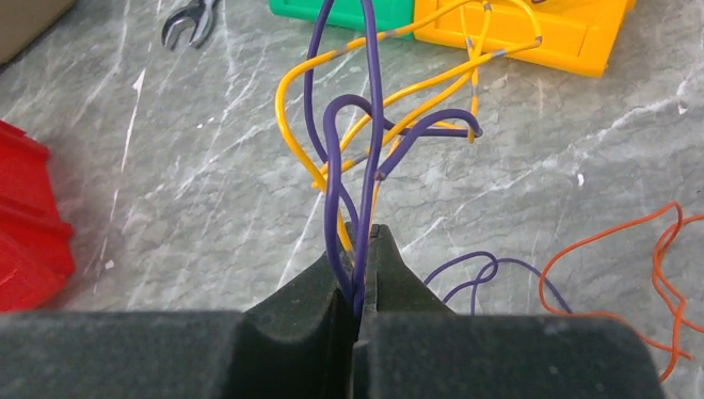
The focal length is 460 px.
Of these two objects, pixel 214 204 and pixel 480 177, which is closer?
pixel 480 177

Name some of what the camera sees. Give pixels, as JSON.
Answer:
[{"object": "yellow cable", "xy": [282, 117]}, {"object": "purple cable", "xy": [372, 60]}]

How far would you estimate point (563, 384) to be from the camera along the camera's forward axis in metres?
0.030

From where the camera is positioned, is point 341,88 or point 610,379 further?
point 341,88

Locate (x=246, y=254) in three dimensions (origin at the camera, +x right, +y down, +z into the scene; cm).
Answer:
(-7.0, 3.6, 31.8)

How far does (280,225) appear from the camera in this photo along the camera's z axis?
0.317 m

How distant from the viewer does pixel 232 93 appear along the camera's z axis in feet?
1.226

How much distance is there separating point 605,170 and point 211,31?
0.335 meters

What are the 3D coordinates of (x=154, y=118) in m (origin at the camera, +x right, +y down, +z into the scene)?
(-0.164, -0.067, 0.392)

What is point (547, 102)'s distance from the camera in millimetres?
282

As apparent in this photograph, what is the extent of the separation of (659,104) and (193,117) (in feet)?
1.088

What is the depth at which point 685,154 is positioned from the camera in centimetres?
24.4

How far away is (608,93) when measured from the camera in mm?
271

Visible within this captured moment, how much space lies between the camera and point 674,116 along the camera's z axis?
0.253 meters

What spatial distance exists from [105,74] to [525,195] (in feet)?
1.270

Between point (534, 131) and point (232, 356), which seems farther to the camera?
point (534, 131)

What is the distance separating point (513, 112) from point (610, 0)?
83 mm

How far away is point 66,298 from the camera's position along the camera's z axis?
35.7cm
